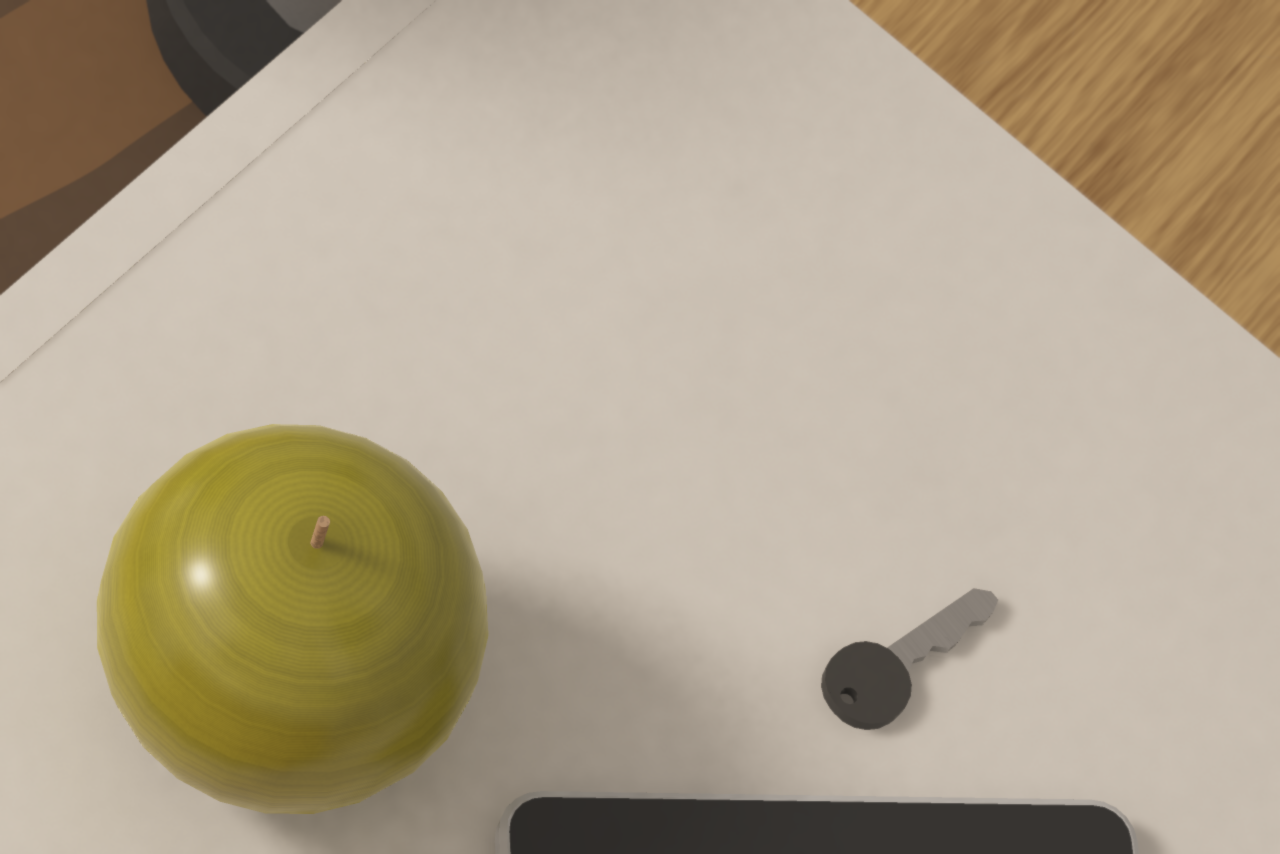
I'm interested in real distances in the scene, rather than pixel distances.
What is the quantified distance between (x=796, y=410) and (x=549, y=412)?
2.29 inches

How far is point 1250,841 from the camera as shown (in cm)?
91.1

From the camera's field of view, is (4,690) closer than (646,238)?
Yes

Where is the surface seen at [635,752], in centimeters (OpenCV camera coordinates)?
(-0.1, 7.1, 89.0)

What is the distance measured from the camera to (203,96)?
128.4cm

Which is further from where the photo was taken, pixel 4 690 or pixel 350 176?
pixel 350 176

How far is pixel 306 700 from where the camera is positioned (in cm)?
81.0

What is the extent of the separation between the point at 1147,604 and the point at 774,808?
0.109 metres

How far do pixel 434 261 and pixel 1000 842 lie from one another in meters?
0.186

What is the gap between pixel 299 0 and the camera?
126.2 cm

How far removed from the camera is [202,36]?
1.268m

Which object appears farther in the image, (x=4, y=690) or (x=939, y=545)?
(x=939, y=545)

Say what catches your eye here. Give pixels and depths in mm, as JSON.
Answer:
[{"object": "key", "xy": [890, 666], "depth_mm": 908}]

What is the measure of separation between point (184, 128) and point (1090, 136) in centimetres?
109.5

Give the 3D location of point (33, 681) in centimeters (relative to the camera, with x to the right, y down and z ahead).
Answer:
(-13.0, 5.4, 86.9)

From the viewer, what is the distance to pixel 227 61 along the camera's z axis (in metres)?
1.266

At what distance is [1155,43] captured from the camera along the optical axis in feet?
7.700

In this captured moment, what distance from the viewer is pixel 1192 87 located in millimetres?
2338
